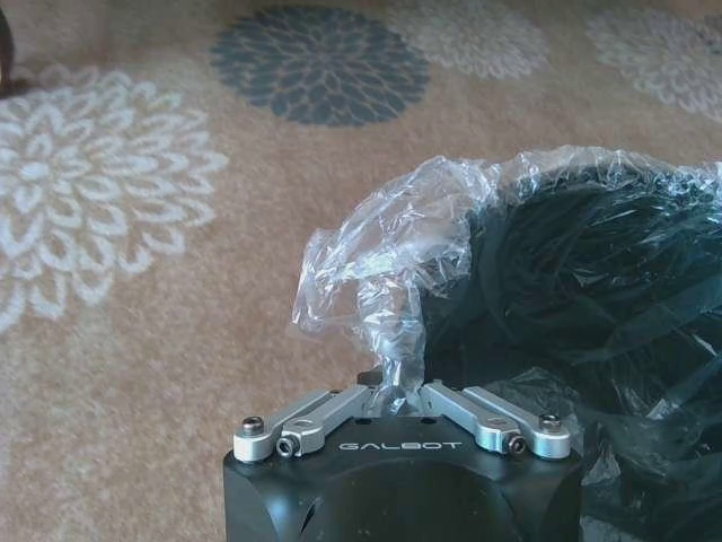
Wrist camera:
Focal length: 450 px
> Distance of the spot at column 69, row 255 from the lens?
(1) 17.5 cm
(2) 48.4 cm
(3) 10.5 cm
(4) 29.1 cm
2
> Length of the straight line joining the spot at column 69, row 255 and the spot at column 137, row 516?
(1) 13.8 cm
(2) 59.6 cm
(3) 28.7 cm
3
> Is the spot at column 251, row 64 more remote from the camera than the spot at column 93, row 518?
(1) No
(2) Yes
2
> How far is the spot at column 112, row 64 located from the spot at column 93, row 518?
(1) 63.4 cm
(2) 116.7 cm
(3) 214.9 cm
1
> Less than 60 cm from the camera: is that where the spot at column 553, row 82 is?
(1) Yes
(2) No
2
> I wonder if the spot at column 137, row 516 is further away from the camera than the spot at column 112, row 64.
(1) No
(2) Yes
1
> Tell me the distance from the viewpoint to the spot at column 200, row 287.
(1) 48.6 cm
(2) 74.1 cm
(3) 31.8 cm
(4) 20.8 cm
1
